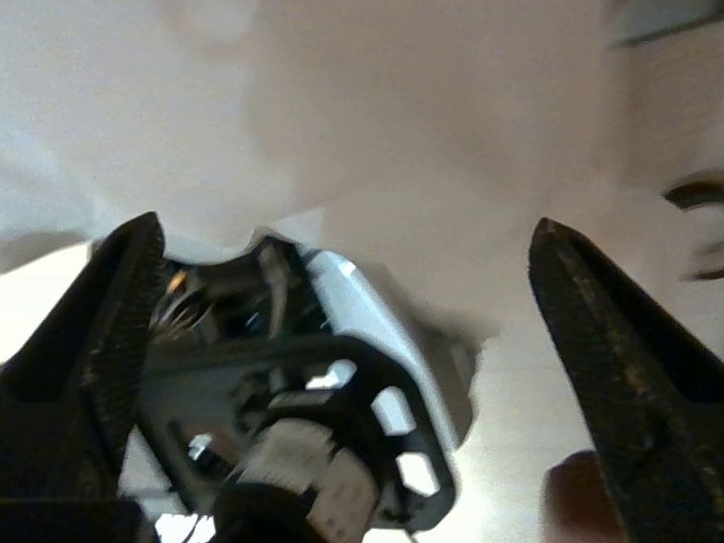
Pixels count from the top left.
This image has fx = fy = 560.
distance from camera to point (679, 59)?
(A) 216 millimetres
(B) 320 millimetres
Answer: (B)
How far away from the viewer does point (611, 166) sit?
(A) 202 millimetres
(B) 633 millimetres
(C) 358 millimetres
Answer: (C)
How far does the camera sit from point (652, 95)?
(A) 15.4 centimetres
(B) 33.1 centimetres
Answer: (B)
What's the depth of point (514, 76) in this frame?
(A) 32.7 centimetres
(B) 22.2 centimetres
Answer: (A)
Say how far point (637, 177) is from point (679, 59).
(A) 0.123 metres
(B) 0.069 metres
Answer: (B)
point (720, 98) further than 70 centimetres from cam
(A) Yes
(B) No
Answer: (B)
